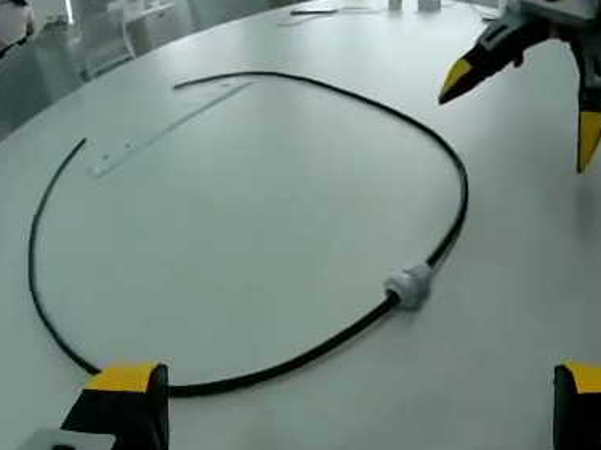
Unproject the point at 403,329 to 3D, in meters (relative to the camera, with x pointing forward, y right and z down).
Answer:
(0.194, 0.061, 0.064)

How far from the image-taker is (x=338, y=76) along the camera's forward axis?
0.509 metres

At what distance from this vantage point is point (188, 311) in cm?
22.2

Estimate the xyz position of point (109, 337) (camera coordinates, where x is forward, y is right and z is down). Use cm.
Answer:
(21.0, -14.2, 8.0)

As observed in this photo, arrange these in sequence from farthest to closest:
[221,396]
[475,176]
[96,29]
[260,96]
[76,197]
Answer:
1. [96,29]
2. [260,96]
3. [76,197]
4. [475,176]
5. [221,396]

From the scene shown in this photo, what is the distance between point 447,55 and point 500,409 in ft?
2.175

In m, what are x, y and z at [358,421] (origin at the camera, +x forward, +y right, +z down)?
(0.157, 0.027, 0.105)

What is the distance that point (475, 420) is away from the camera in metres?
0.144

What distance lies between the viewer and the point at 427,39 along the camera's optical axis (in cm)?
69.8

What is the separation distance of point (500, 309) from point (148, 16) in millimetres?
3516

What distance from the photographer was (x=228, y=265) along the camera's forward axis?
0.248 metres

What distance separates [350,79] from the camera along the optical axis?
494 millimetres

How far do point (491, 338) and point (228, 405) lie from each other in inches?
6.40

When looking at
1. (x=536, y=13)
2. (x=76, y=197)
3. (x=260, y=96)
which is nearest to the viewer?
(x=536, y=13)

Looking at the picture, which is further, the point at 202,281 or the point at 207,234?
the point at 207,234

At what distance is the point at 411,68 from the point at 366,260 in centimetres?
44.2

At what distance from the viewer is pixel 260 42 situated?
2.460ft

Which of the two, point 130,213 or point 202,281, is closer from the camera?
point 202,281

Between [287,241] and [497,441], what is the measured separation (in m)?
0.199

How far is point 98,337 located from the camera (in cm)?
21.1

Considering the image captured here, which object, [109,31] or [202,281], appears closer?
[202,281]

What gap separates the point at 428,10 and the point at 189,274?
133.7 cm

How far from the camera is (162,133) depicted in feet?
1.413
